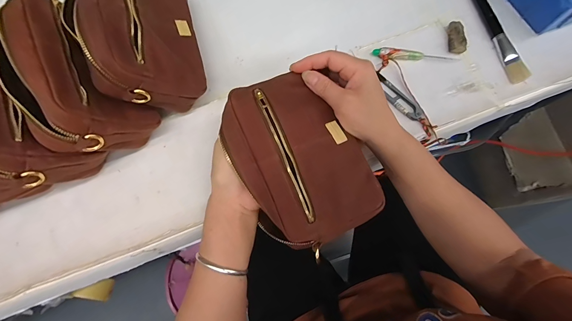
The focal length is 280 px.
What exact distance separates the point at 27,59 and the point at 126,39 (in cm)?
9.3

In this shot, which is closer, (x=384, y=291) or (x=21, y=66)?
(x=21, y=66)

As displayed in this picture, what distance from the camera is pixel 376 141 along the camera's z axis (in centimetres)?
30.5

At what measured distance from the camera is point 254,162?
290mm

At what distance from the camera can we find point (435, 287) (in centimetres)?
44.3

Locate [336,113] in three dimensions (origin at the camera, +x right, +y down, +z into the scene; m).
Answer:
(0.056, -0.052, 0.316)

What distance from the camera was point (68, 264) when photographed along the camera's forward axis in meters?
0.34

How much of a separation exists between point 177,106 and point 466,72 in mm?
396

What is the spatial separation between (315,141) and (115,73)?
216 millimetres

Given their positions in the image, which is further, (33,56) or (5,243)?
(5,243)

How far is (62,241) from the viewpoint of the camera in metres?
0.35

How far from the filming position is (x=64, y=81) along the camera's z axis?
0.949 ft

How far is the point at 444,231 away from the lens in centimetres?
33.2

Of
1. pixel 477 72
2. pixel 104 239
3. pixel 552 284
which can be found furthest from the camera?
pixel 477 72

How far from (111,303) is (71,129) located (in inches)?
60.69

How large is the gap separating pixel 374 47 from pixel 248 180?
0.28 m

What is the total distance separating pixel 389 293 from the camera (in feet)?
1.41

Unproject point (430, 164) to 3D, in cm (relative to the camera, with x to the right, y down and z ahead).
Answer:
(16.0, 0.4, 31.5)

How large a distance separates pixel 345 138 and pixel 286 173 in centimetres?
7.9

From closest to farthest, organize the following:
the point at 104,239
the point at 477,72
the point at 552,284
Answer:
the point at 552,284 → the point at 104,239 → the point at 477,72

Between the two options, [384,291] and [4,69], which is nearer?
[4,69]

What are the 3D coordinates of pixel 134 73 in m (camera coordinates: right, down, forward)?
(-0.157, -0.090, 0.296)

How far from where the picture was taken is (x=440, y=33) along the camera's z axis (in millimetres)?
421
